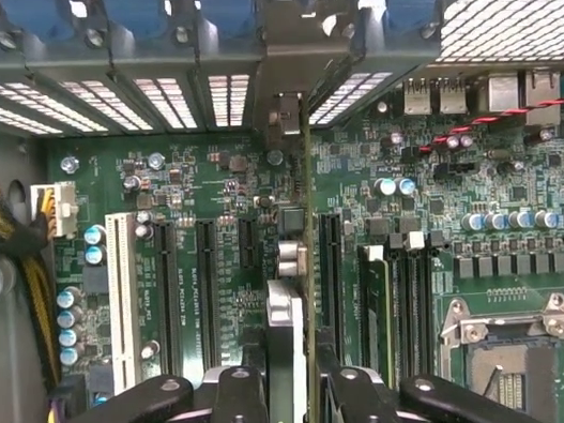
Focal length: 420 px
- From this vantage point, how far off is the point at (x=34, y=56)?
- Approx. 9.7 centimetres.
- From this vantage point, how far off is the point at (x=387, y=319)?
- Approx. 20.1 centimetres.
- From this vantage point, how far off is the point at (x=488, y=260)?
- Approx. 22.4 centimetres.
